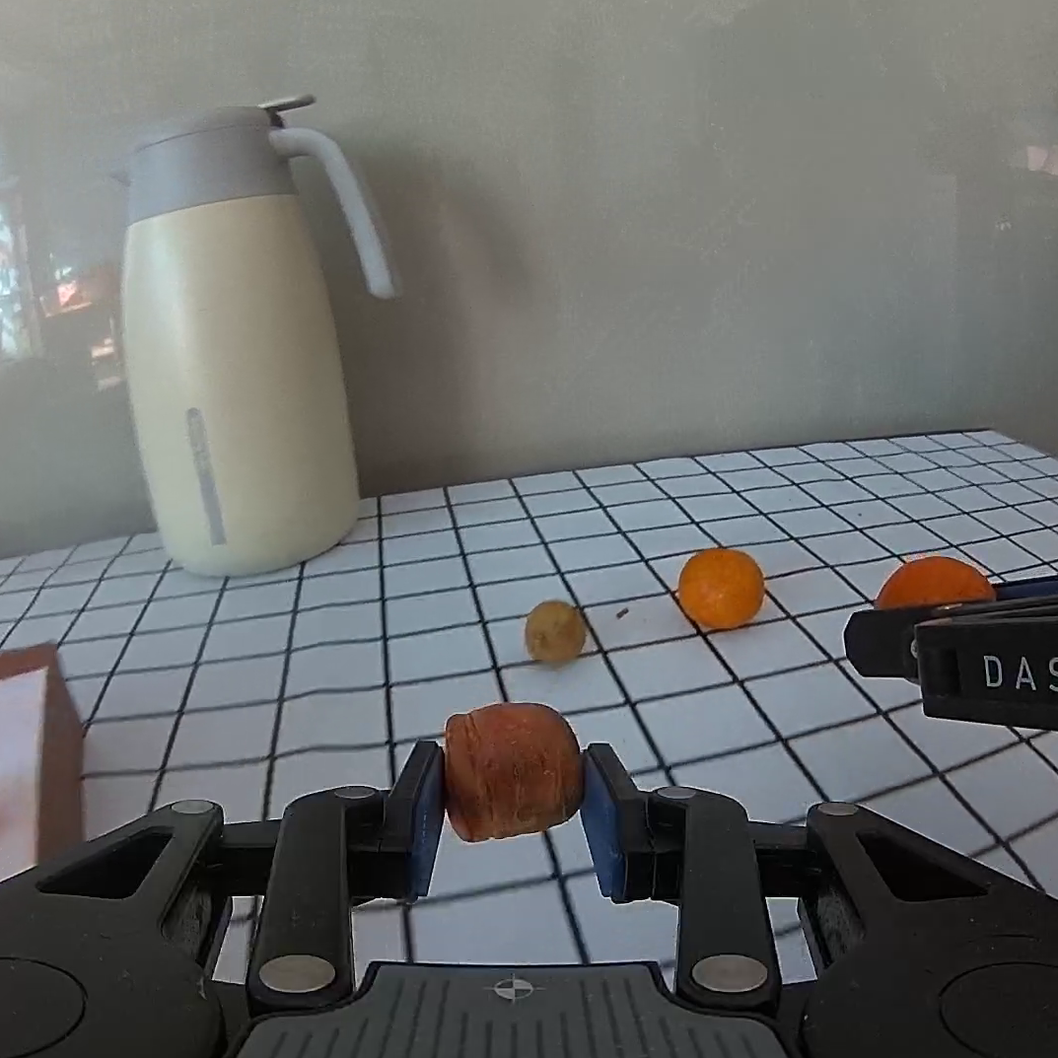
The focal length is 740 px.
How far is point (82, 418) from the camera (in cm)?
48.5
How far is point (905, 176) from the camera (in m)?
0.510
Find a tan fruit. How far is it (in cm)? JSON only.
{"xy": [555, 630], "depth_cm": 30.3}
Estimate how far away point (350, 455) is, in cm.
44.6
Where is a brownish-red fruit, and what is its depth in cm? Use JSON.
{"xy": [511, 771], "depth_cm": 13.5}
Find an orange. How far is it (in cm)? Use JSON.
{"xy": [721, 586], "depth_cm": 31.4}
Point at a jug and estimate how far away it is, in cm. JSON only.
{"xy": [240, 337], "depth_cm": 36.2}
